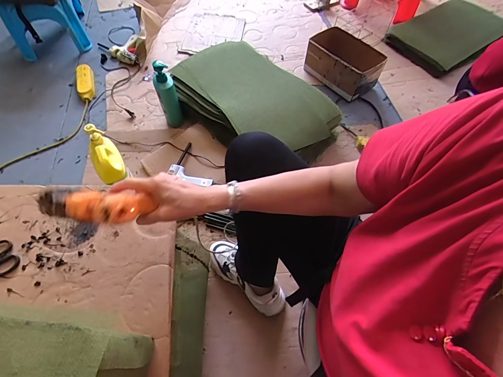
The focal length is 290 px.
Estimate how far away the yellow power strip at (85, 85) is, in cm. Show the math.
Endpoints: (84, 64), (86, 101)
Physical size ≈ 15.5 cm
Apparent size = √((86 - 84)² + (101 - 64)²) = 37 px
Distance = focal length · physical size / apparent size = 290 · 15.5 / 37 = 121.5 cm
